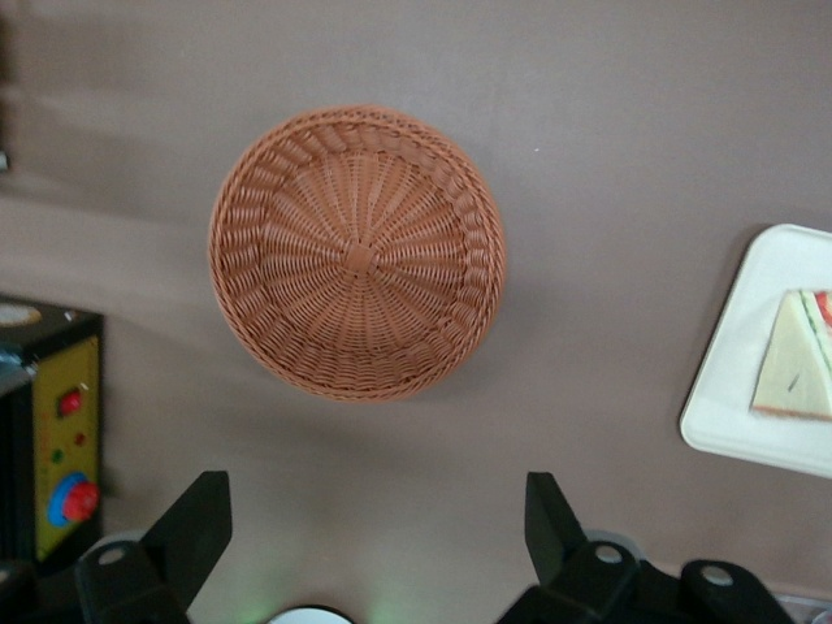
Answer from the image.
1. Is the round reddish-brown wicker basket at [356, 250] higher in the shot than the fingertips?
Yes.
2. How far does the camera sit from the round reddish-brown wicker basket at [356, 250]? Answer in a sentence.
From the lens, the round reddish-brown wicker basket at [356, 250] is about 0.532 metres away.
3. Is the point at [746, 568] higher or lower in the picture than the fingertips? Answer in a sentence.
The point at [746, 568] is lower in the picture.
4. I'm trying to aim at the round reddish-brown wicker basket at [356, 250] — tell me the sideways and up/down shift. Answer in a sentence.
Lining up the fingers on the round reddish-brown wicker basket at [356, 250] means moving them 0.052 metres to the left and 0.062 metres up.
